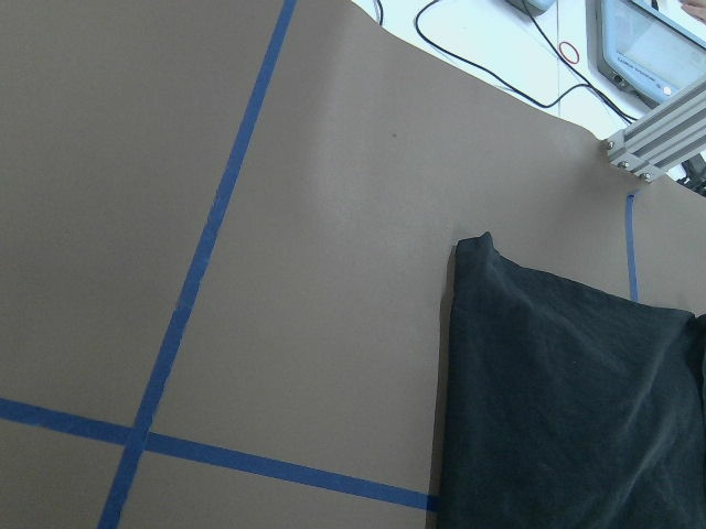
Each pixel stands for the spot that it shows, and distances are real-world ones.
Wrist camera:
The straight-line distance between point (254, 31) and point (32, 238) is 24.2 centimetres.
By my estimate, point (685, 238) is 57.3 centimetres from the camera.
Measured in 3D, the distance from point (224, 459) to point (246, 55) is 30.5 centimetres.
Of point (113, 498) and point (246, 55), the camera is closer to point (113, 498).
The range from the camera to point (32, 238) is 30.2 centimetres.
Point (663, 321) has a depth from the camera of 50.3 centimetres.
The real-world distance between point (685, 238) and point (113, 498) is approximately 60.4 centimetres.
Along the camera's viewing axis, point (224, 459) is 30.3 centimetres out.
